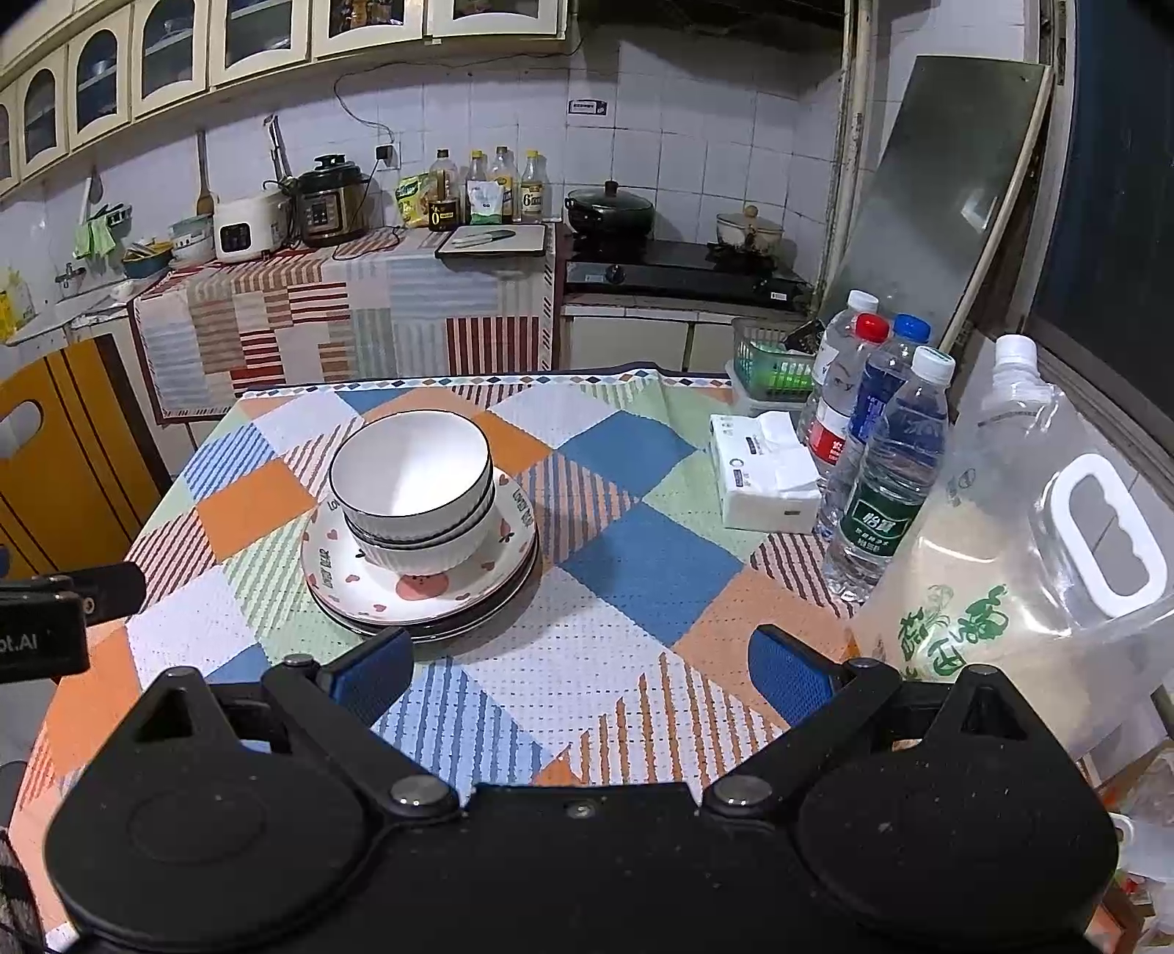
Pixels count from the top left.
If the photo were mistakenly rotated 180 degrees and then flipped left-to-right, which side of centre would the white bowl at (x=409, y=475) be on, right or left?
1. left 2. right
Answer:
1.
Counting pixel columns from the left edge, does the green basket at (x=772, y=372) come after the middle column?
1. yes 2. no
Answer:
1.
